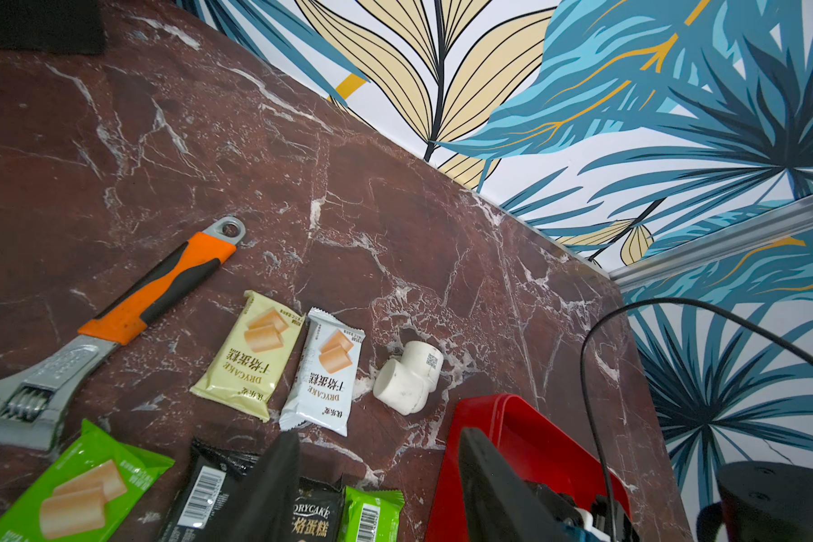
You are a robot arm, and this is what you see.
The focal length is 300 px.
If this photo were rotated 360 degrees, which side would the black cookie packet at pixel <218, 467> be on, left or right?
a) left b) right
a
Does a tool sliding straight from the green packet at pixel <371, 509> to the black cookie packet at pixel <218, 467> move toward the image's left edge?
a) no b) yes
b
